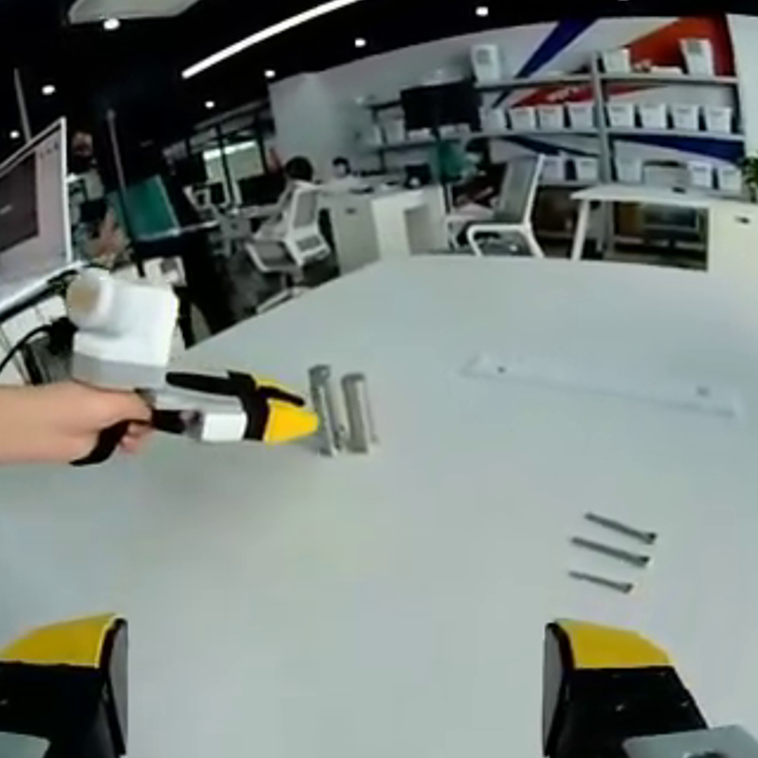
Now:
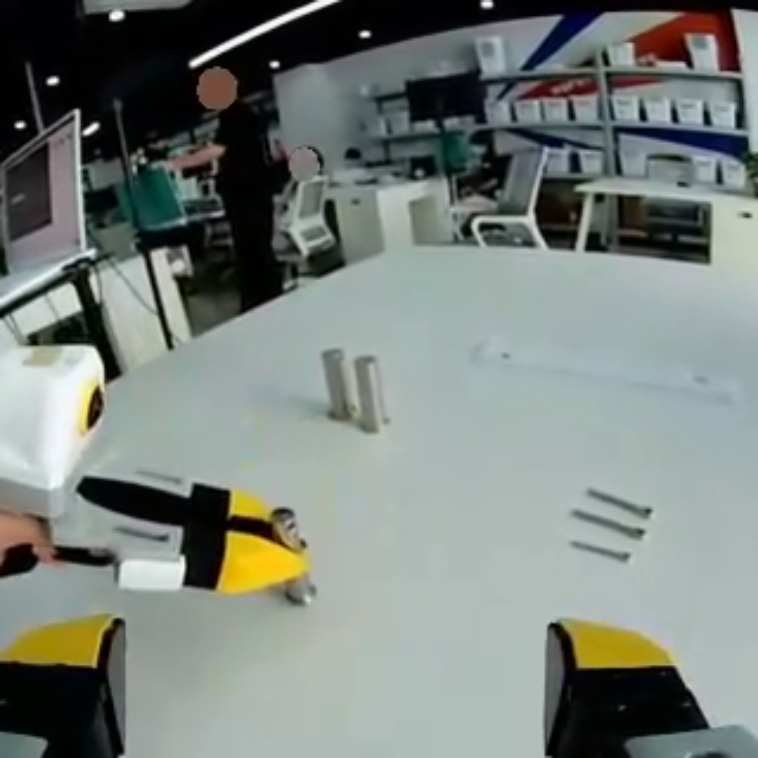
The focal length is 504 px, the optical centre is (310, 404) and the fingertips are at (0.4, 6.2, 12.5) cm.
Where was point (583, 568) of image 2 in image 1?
[582, 599]
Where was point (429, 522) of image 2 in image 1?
[421, 548]
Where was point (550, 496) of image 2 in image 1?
[548, 520]
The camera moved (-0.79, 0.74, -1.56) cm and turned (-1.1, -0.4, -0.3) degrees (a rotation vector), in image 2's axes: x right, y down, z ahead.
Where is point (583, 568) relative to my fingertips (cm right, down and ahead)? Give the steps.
Same point in image 1: (582, 599)
Lens distortion: too large to triangulate
Depth by eye: about 25.3 cm
Right of the camera: about 16.0 cm
Down from the camera: about 9.6 cm
Offset = (right, down, depth) - fingertips = (16.0, 9.6, 25.3) - (0.4, 6.2, 12.5) = (15.6, 3.4, 12.8) cm
Between the fingers? no
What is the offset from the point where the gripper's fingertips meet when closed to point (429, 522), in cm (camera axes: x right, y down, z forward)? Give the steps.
Same point in image 1: (421, 548)
Lens distortion: too large to triangulate
Depth by eye: about 32.0 cm
Right of the camera: about 7.9 cm
Down from the camera: about 7.8 cm
Offset = (right, down, depth) - fingertips = (7.9, 7.8, 32.0) - (0.4, 6.2, 12.5) = (7.5, 1.6, 19.5) cm
Between the fingers? no
